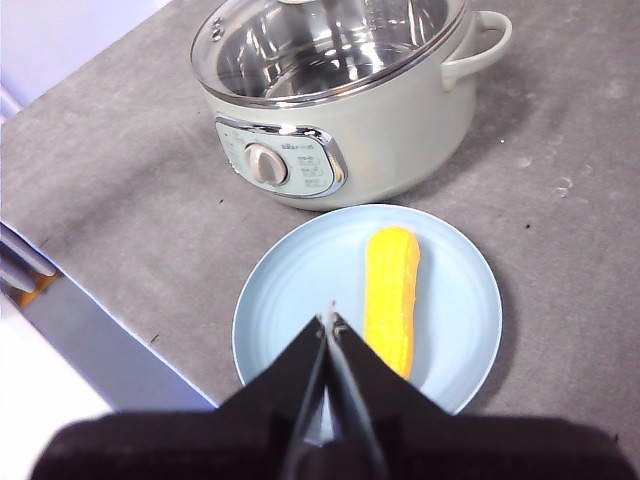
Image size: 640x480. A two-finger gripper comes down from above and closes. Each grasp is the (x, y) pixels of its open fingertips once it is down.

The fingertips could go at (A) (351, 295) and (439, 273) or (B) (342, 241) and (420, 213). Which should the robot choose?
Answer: A

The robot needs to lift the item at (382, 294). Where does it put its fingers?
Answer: [[356, 302], [431, 299]]

